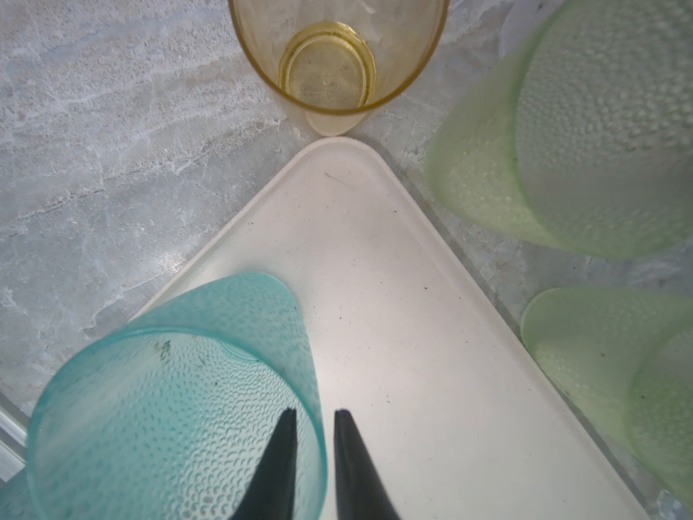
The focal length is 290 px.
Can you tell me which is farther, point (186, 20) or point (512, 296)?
point (512, 296)

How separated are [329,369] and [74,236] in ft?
0.590

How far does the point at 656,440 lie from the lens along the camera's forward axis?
0.131 m

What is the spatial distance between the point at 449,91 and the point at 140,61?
18.1 centimetres

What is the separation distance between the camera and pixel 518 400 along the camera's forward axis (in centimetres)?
21.7

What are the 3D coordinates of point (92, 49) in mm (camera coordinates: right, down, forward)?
(-145, -113, 151)

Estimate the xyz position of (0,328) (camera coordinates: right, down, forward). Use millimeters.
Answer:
(-226, 42, 167)

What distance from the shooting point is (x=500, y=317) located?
7.54 inches

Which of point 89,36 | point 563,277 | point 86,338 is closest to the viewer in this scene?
point 89,36

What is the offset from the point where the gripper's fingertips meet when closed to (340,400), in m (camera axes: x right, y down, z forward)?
(0.006, 0.040, 0.106)

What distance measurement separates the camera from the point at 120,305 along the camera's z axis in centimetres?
17.4

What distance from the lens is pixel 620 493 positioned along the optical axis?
235 mm

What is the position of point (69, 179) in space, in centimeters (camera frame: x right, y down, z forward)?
(-16.8, -4.6, 15.9)

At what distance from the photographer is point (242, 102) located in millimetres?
166

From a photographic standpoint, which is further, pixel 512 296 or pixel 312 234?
pixel 512 296

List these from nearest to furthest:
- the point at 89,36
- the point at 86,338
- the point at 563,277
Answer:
the point at 89,36, the point at 86,338, the point at 563,277

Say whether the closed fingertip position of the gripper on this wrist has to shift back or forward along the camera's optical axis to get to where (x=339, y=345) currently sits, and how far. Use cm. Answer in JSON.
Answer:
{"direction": "forward", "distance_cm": 10.0}

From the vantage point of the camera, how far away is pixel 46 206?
0.160 m

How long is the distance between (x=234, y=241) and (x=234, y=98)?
7.9cm

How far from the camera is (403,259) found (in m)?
0.190

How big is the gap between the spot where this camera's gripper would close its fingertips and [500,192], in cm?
9.4

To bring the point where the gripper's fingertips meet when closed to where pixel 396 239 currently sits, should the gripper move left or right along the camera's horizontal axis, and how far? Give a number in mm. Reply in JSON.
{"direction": "right", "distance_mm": 41}

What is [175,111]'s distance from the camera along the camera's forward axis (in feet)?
0.531

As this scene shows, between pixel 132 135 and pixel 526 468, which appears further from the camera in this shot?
pixel 526 468

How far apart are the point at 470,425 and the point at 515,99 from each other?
7.95 inches

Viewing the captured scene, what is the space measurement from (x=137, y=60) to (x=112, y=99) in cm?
2.6

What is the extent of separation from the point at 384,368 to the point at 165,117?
202 millimetres
